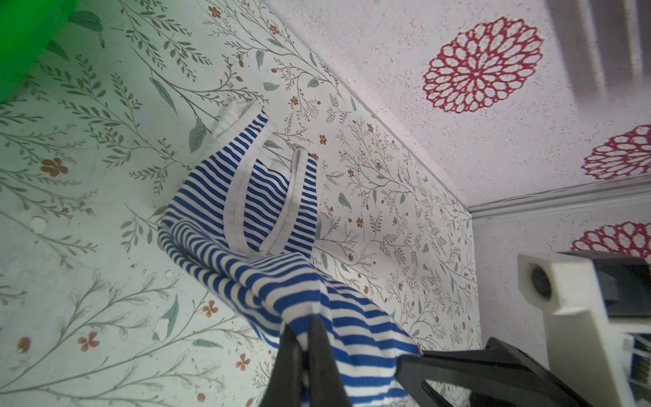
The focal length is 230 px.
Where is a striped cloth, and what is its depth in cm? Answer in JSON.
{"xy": [238, 269], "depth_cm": 12.6}
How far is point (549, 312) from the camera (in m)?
0.141
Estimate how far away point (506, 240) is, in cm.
68.5
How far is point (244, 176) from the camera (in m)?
0.268
